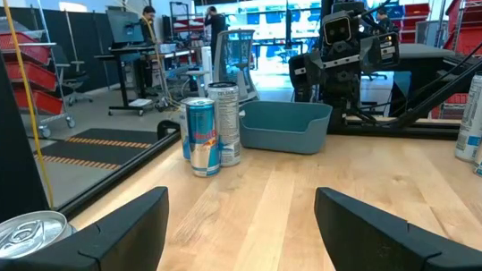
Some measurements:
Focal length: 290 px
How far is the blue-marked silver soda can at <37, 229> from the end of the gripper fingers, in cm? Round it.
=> Roughly 17 cm.
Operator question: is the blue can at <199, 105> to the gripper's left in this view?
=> yes
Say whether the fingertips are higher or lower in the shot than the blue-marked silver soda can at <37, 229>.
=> In the shot, the fingertips appear higher than the blue-marked silver soda can at <37, 229>.
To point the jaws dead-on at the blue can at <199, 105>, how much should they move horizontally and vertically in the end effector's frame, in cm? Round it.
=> Aligning the claw with the blue can at <199, 105> in gripper coordinates takes 5 cm to the left and 5 cm down.
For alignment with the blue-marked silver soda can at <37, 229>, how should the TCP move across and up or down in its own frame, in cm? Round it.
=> Move the gripper 14 cm to the left and 7 cm down.
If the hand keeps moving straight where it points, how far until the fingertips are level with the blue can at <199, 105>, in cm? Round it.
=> About 42 cm, forward only.
